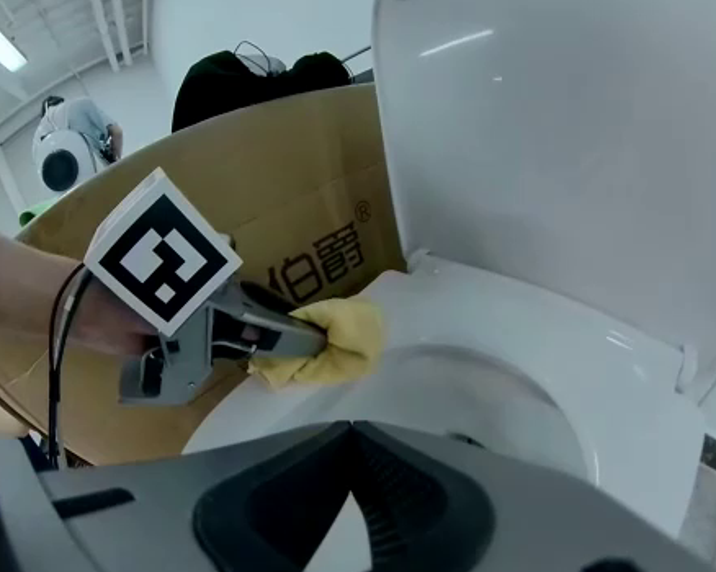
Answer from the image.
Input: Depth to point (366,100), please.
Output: Around 0.318m.
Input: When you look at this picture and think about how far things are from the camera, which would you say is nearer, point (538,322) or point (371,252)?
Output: Point (538,322).
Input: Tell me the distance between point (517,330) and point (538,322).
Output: Around 0.021m.
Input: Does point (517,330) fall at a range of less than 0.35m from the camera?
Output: Yes.
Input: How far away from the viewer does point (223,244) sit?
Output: Around 0.128m.
